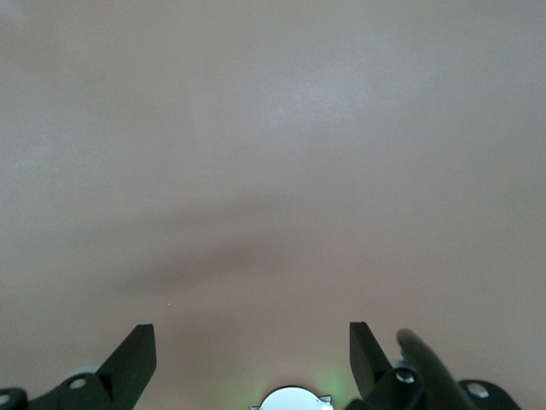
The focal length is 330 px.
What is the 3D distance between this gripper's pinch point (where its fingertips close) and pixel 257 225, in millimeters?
507

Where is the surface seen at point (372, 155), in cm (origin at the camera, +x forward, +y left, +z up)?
(64.3, -18.9, 9.8)

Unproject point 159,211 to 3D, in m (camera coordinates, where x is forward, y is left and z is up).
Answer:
(0.665, 0.232, -0.010)

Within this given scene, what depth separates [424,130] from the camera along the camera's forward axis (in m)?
0.63

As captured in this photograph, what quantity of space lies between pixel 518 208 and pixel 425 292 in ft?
0.82

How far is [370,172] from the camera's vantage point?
64.9 centimetres

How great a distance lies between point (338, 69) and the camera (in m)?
0.61

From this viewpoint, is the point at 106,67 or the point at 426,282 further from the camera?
the point at 426,282

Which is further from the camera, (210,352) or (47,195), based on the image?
(210,352)

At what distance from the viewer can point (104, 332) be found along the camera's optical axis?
71.9 cm

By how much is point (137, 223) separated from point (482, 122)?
0.71 meters

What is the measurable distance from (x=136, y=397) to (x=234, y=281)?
570mm

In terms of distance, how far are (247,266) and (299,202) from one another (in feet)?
0.56

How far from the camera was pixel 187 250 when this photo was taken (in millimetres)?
681

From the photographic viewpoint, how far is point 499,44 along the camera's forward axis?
0.60m

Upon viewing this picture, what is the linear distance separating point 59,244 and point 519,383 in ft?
3.45

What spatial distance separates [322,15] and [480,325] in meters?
0.71

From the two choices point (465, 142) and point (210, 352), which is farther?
point (210, 352)

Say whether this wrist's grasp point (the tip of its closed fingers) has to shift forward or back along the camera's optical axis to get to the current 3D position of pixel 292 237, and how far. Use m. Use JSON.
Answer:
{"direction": "forward", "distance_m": 0.511}

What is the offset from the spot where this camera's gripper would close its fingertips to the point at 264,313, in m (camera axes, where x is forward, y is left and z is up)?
(0.545, 0.013, -0.169)

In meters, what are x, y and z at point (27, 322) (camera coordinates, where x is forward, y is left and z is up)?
(0.714, 0.540, -0.253)

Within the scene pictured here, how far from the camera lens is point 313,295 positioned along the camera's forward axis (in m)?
0.70

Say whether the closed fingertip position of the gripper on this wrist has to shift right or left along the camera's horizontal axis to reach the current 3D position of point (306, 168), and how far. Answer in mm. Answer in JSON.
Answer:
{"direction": "right", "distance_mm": 72}

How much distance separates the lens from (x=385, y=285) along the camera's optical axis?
0.70m

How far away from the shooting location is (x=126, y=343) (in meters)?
0.13
